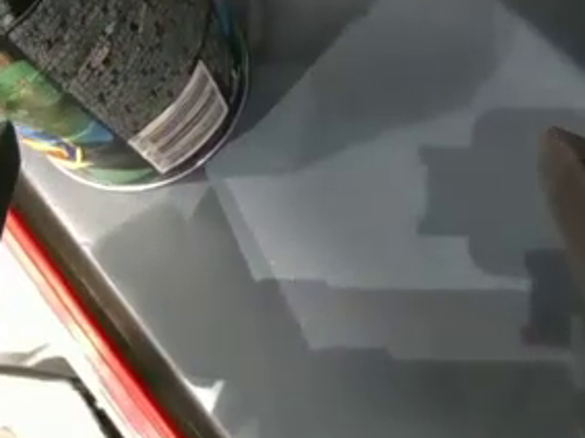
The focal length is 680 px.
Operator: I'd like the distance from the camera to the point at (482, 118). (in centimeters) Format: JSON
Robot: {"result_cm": 21.0}
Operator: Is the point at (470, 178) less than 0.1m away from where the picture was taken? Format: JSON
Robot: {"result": false}
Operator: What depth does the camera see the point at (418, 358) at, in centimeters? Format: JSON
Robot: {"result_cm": 19.4}
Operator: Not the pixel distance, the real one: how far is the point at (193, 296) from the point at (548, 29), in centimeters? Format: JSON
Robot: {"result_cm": 13.8}
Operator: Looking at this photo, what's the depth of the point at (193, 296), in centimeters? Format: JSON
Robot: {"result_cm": 19.8}
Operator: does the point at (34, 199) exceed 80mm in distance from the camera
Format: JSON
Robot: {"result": true}
